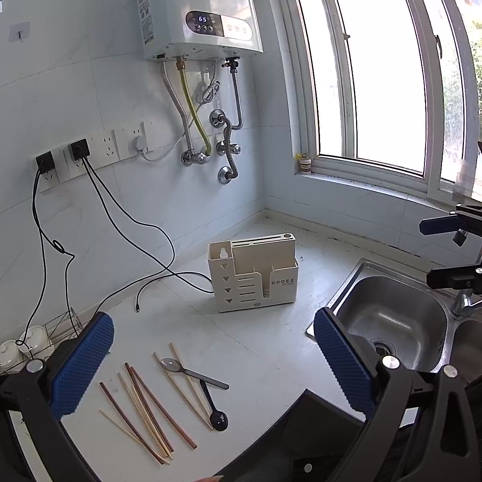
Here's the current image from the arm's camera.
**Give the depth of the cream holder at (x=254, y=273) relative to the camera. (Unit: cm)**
About 56.7 cm.

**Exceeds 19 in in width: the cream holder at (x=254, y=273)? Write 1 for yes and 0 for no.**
0

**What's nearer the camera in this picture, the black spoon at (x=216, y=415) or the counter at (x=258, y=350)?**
The black spoon is in front.

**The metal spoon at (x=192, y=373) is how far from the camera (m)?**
The metal spoon at (x=192, y=373) sits about 0.479 m away.

